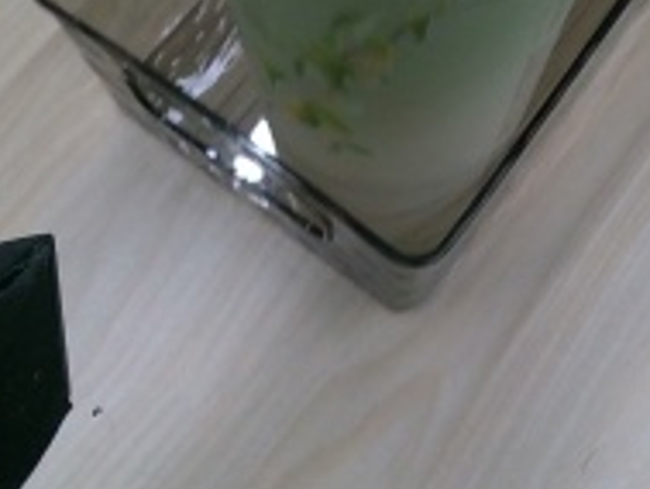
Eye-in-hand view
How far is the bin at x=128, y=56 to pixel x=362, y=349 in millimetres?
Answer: 128 mm.
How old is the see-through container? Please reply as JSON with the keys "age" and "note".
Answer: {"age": null, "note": "The photo can't show how old the container is."}
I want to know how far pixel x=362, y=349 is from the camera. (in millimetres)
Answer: 272 mm.
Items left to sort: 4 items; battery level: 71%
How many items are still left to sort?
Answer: There are 4 items left to sort.
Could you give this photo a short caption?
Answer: Clear container on pale wood
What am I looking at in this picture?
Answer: A smoky see-through container with a handle slot sits on a light wood-grain surface, holding a pale greenish item with a leafy print, while a dark object pokes in at the left edge.
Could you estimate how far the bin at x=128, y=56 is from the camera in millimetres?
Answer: 227 mm.
